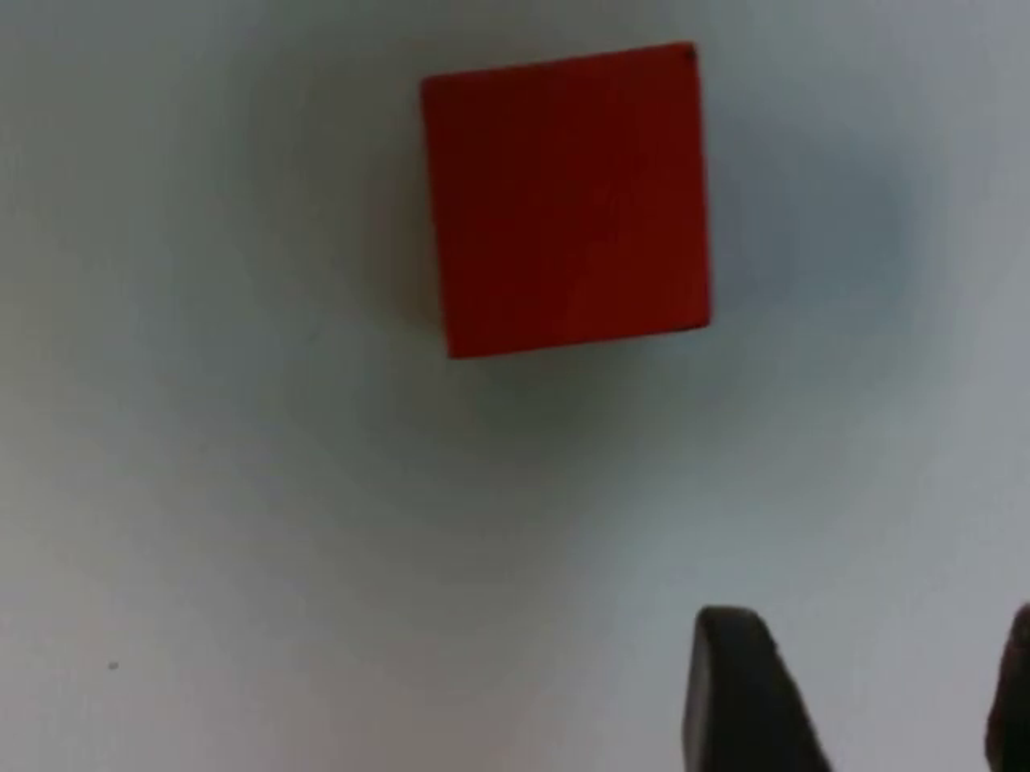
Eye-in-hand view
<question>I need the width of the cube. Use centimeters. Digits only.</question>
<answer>5.0</answer>
